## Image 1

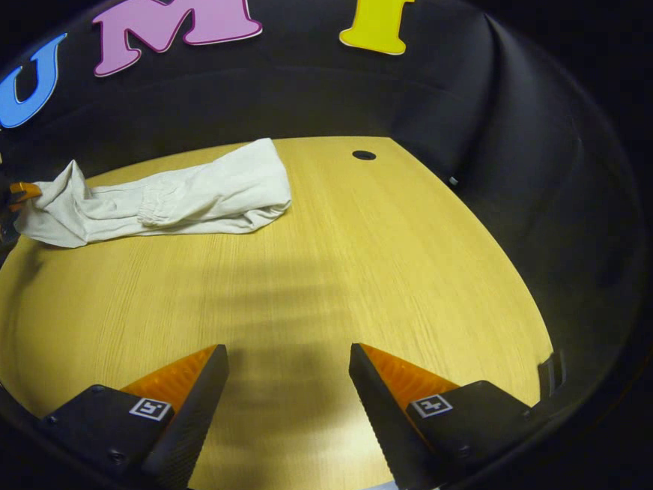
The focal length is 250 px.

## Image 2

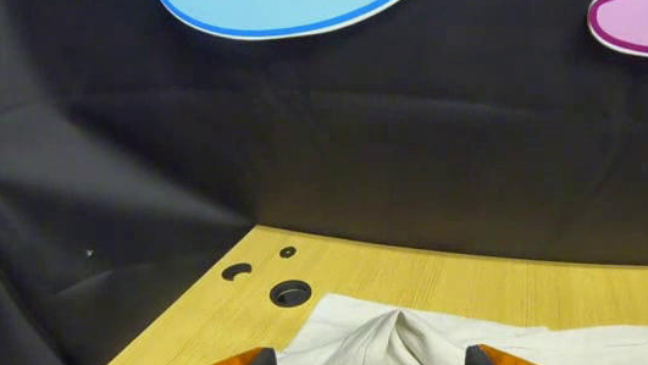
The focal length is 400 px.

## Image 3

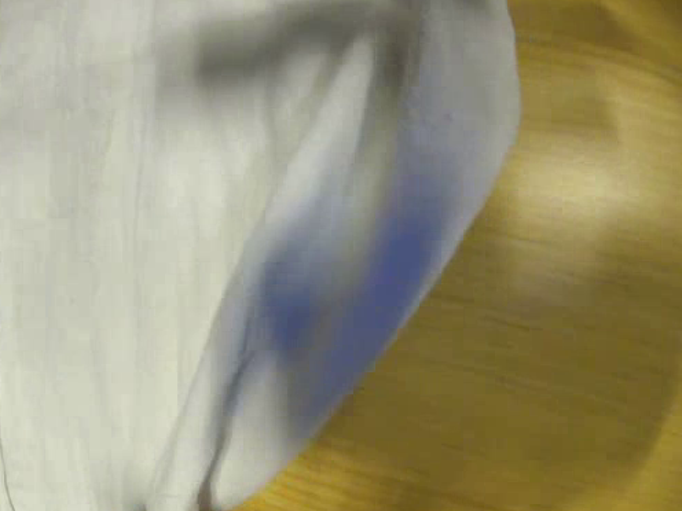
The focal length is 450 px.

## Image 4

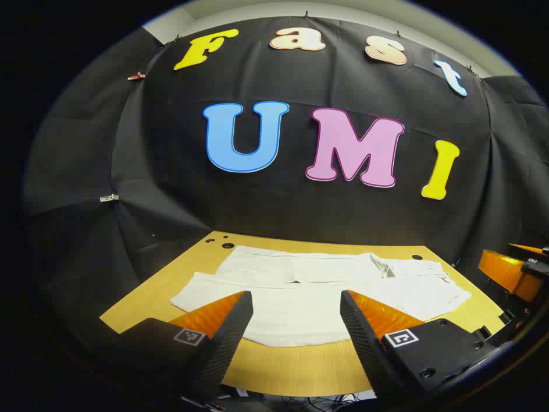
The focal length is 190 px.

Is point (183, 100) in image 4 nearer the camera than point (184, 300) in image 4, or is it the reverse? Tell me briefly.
Point (184, 300) in image 4 is nearer the lens.
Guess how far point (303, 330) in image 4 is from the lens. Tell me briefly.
Looks like 30 cm.
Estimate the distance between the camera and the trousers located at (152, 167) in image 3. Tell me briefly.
Maybe 11 cm.
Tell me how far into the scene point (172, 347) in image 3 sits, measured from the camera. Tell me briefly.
Looks like 10 cm.
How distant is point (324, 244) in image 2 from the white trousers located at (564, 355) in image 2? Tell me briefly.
That's roughly 36 cm.
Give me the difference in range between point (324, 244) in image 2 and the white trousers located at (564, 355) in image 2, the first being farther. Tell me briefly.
Just about 25 cm.
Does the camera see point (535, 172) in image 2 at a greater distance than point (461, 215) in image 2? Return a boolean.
false
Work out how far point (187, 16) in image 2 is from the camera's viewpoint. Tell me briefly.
Close to 33 cm.
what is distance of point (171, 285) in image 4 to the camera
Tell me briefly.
About 42 cm.
